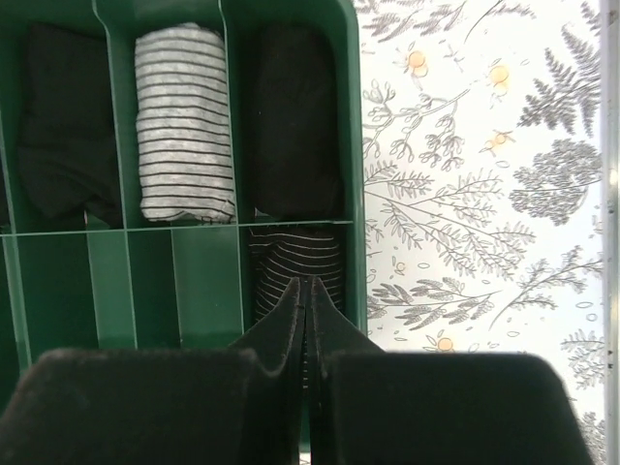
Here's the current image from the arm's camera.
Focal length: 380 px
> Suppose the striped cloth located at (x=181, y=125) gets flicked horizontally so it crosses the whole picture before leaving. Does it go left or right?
right
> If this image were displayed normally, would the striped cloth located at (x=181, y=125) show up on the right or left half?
left
